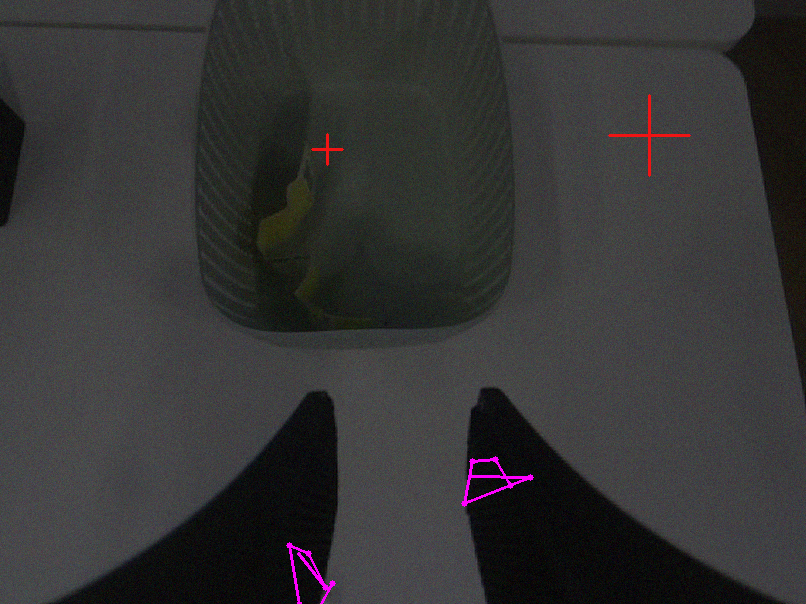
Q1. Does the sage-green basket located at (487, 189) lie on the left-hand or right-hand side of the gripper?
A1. Right

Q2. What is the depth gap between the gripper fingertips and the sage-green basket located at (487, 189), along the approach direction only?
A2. 23.8 cm

